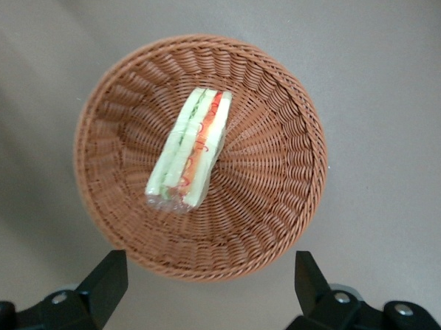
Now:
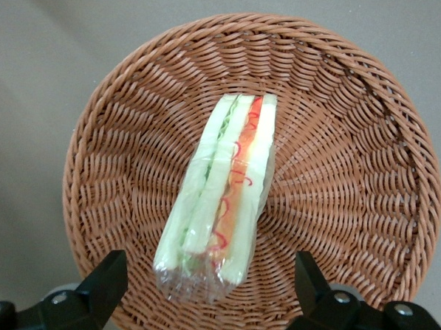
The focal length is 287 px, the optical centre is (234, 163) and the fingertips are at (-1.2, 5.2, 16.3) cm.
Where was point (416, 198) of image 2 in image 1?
[312, 169]
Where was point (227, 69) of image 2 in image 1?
[200, 68]
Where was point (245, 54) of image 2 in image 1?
[213, 61]
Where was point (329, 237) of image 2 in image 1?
[260, 192]
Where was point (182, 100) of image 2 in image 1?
[165, 87]
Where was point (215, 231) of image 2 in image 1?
[183, 176]
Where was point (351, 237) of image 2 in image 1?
[275, 194]
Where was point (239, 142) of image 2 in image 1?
[203, 123]
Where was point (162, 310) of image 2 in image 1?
[140, 234]
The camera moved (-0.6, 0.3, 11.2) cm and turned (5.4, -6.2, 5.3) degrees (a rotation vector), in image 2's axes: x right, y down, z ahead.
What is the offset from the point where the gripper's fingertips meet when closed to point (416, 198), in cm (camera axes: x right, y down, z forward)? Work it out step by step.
Same point in image 1: (312, 169)
Lens distortion: small
With the camera's turn undone = (312, 169) rotated by (-5.4, 6.2, -5.3) degrees = (349, 188)
Shift in x = 349 − 416 = -67 px
Pixels from centre = 349 − 234 = 115 px
Depth = (focal length × move right − pixels from centre × move ahead) / shift = (287 × (-0.6) − 115 × 11.2) / (-67) = (-172.2 − 1288) / (-67) = -1460.2 / (-67) = 21.8 cm
Right of the camera = (x − centre x) × depth / focal length = (416 − 234) × 21.8 / 287 = 13.8 cm
Down from the camera = (y − centre y) × depth / focal length = (198 − 163) × 21.8 / 287 = 2.7 cm
Offset = (right, down, depth) − fingertips = (13.8, 2.7, 21.8) − (-1.2, 5.2, 16.3) = (15.0, -2.5, 5.5) cm
Between the fingers? no
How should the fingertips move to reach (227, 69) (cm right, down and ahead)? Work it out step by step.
Same point in image 1: (200, 68)
Lens distortion: small
With the camera's turn undone = (200, 68) rotated by (-5.4, 6.2, -5.3) degrees = (225, 100)
Shift in y = 100 − 69 = 31 px
Pixels from centre = 100 − 163 = -63 px
Depth = (focal length × move down − pixels from centre × move ahead) / shift = (287 × 0.3 − (-63) × 11.2) / 31 = (86.1 − (-705.6)) / 31 = 791.7 / 31 = 25.5 cm
Right of the camera = (x − centre x) × depth / focal length = (227 − 234) × 25.5 / 287 = -0.6 cm
Down from the camera = (y − centre y) × depth / focal length = (69 − 163) × 25.5 / 287 = -8.4 cm
Offset = (right, down, depth) − fingertips = (-0.6, -8.4, 25.5) − (-1.2, 5.2, 16.3) = (0.6, -13.6, 9.2) cm
Between the fingers? no
